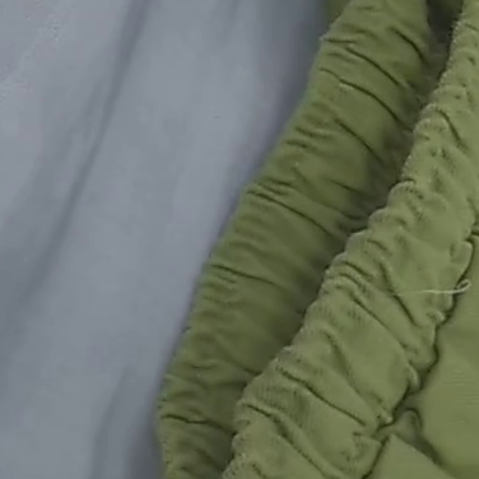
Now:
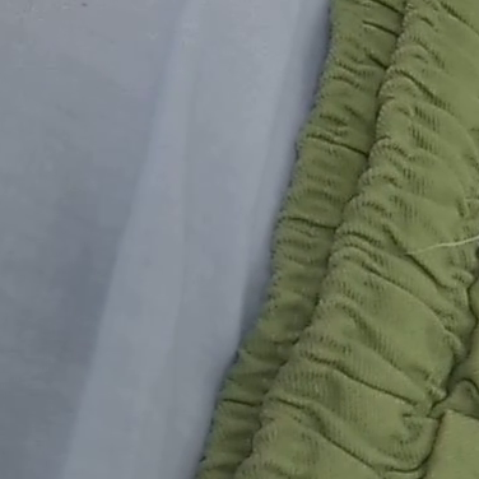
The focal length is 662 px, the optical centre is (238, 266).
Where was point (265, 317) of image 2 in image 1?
moved
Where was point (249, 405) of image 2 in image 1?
moved
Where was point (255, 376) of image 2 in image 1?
moved
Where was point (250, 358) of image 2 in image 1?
moved
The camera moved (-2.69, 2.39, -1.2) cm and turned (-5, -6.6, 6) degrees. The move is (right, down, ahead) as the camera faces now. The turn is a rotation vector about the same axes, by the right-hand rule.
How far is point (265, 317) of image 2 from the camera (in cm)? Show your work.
Match in image 1: it moved, so can't triangulate
Depth by eye ≈ 9.6 cm
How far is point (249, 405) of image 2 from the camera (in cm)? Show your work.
Match in image 1: it moved, so can't triangulate
Depth by eye ≈ 9.1 cm
